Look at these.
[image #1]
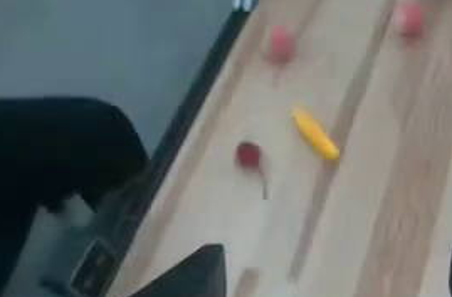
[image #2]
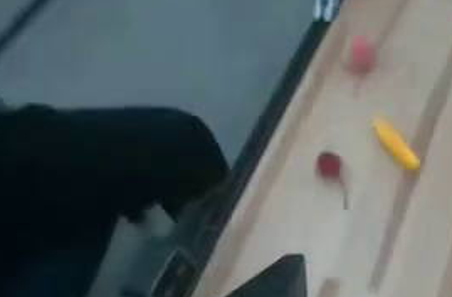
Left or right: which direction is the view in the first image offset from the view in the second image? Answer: right
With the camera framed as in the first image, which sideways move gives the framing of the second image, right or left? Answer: left
